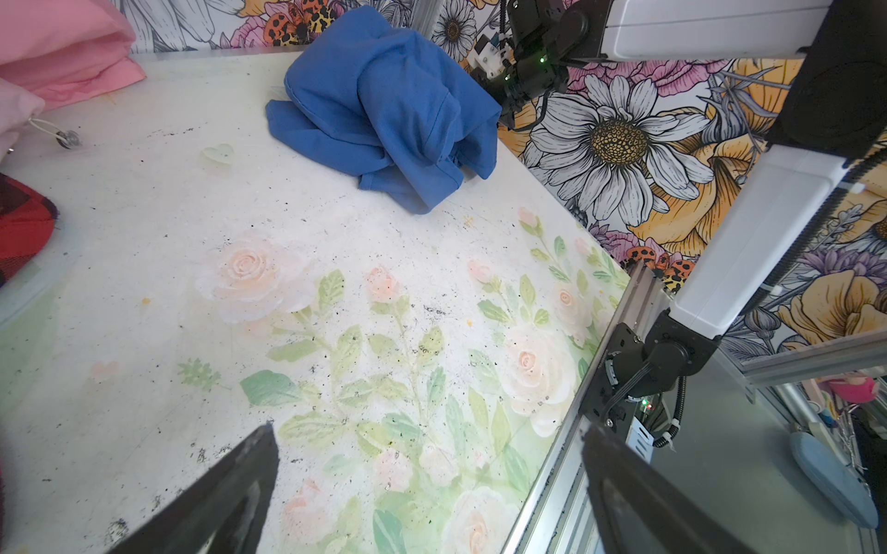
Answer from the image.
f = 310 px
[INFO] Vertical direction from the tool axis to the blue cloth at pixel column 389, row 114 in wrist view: up
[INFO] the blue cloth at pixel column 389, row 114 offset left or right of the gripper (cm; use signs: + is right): -5
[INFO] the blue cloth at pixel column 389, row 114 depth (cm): 42
